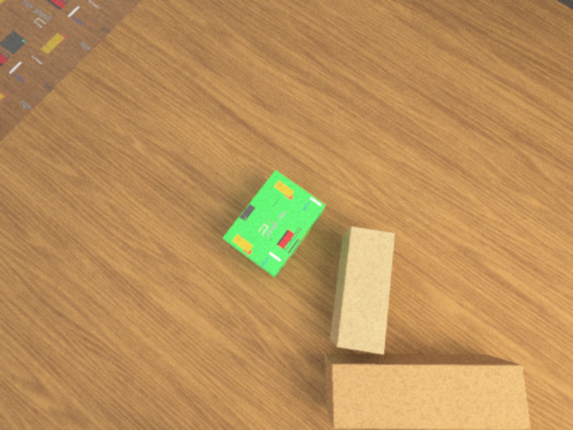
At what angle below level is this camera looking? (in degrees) 77
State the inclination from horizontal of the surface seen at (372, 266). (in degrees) 0
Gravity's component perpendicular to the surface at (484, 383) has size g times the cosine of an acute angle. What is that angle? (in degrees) 0
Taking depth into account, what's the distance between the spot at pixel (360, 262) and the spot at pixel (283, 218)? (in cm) 9.8
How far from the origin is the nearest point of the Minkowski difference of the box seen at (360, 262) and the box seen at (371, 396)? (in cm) 0.9
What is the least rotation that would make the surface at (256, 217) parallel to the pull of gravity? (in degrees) 90
